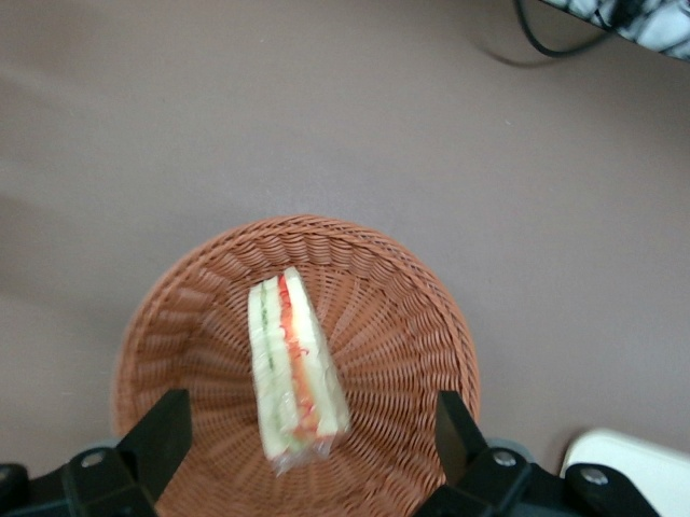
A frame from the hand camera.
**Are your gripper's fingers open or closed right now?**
They are open, with a wide gap between them.

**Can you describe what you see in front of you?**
A round, reddish-brown wicker basket sits on a plain greyish surface, with a sandwich in clear wrapping inside it. My two black gripper fingers reach in from the bottom edge. Part of a white object shows at the lower right, and a black cable and a black-and-white patterned item show at the top right.

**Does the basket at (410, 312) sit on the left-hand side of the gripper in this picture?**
nope

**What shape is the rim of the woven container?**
Round

